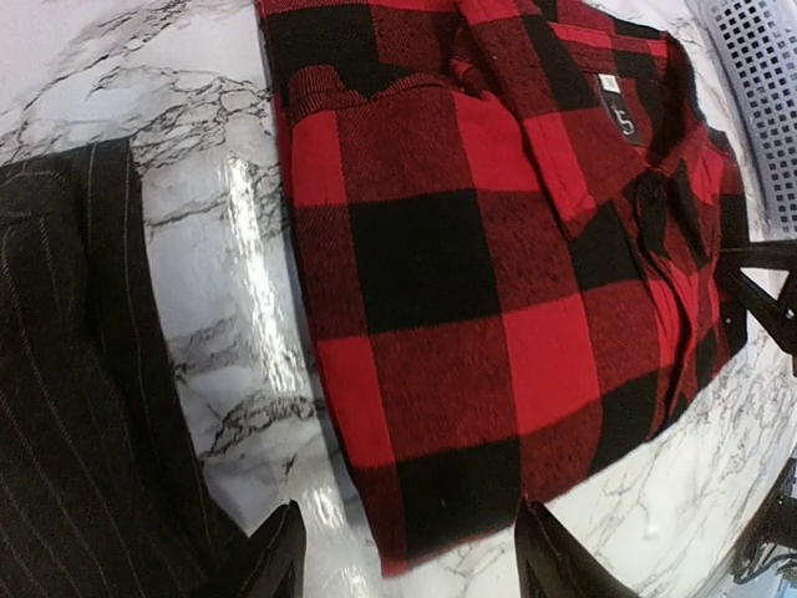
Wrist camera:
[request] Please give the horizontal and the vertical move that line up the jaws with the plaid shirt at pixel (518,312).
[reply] Right: 1.3 in, up: 1.4 in.
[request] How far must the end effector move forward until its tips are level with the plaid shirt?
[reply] 1.9 in.
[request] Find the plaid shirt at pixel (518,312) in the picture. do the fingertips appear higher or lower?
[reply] Lower.
